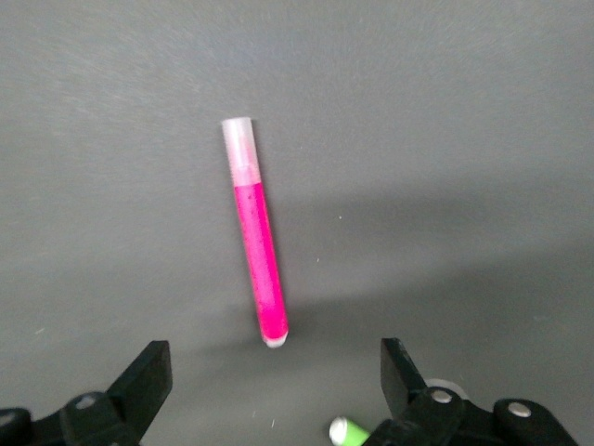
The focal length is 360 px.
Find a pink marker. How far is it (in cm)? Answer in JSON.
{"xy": [238, 132], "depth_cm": 19.8}
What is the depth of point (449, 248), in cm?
21.9
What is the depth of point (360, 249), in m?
0.218
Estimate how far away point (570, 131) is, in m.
0.206
